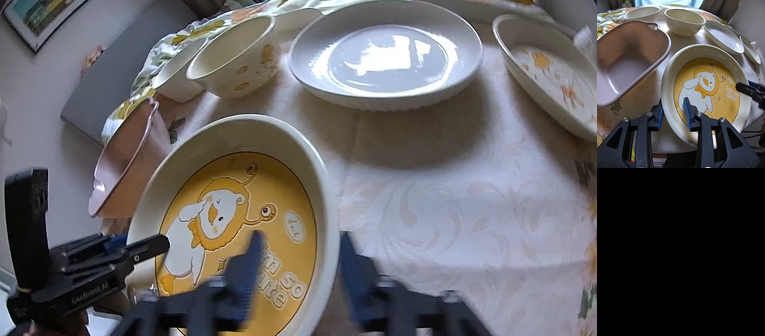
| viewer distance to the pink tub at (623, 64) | 12.9 centimeters |
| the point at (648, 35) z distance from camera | 11.8 centimeters |
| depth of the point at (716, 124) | 6.9 centimeters |
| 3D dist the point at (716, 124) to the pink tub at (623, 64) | 18.7 centimeters |
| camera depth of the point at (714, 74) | 16.0 centimeters |
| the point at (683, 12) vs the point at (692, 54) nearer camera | the point at (692, 54) |
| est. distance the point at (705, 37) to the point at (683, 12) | 11.1 centimeters |
